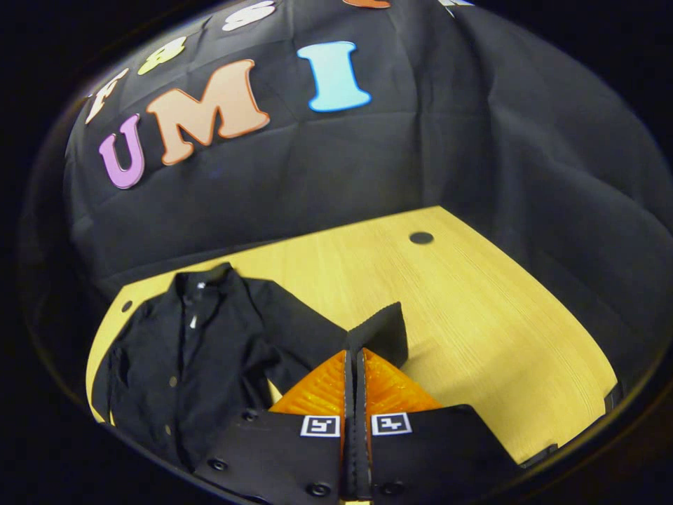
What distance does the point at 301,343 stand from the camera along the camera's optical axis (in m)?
0.292

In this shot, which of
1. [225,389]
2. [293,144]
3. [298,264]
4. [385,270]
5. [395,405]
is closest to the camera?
[395,405]

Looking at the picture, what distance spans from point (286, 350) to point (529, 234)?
2.768 ft

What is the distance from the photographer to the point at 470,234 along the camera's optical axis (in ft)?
1.555

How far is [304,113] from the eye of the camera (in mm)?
524

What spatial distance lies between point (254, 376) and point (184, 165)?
0.686 m

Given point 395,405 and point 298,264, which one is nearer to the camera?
point 395,405

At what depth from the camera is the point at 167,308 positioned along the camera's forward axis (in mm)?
394

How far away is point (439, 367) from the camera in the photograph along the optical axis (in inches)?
9.01

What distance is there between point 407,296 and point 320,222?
0.420 m

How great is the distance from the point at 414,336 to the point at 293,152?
58.1 cm

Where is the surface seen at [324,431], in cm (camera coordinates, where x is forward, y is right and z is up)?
(5.5, -0.5, -6.7)

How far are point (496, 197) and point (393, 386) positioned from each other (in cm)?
85.0

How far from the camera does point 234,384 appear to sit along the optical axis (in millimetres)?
236

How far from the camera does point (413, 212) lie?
620mm

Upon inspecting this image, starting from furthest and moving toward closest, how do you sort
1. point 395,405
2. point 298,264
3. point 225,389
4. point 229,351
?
point 298,264, point 229,351, point 225,389, point 395,405

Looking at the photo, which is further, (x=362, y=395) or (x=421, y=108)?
(x=421, y=108)

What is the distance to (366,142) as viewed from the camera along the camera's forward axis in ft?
1.868

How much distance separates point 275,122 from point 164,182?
420mm

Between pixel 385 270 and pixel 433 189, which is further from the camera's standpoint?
pixel 433 189

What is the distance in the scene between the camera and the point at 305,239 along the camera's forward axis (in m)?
0.576

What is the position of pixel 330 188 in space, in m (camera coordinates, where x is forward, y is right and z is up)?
(0.637, -0.017, 0.208)

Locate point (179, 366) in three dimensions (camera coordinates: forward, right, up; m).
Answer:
(0.255, -0.252, -0.192)
